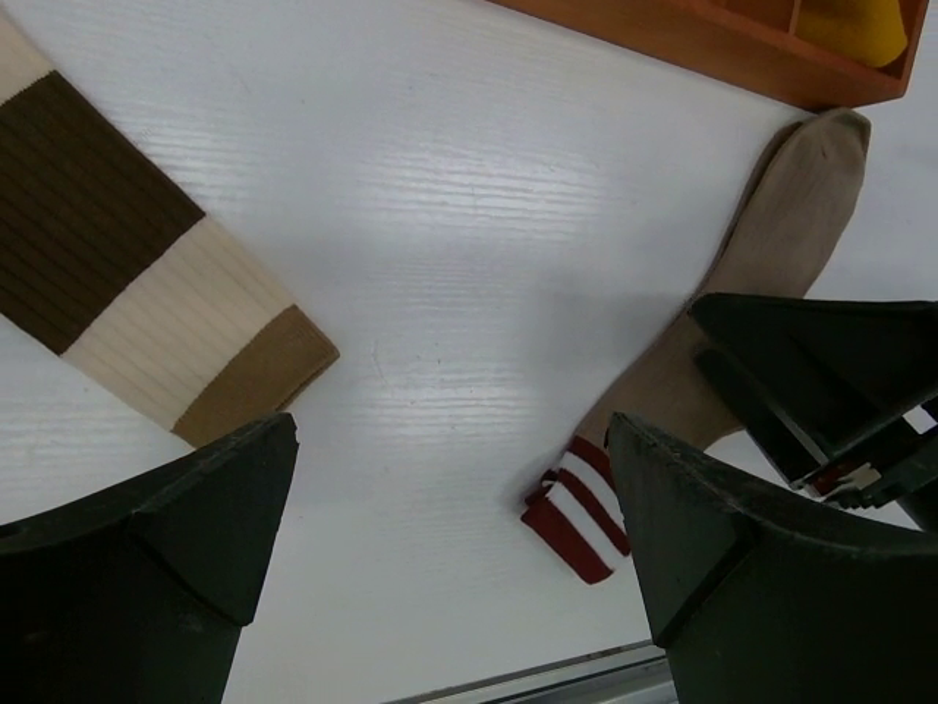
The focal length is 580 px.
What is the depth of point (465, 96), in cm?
25.4
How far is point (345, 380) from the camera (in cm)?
26.1
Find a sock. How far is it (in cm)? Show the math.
Pixel: (122, 277)
Edges: (28, 334), (172, 183)
Apparent size = √((172 - 28)² + (334 - 183)²) = 209 px
Physical size ≈ 7.6 cm
Distance from the camera = focal length · physical size / apparent size = 580 · 7.6 / 209 = 21.1 cm
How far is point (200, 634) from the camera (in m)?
0.10
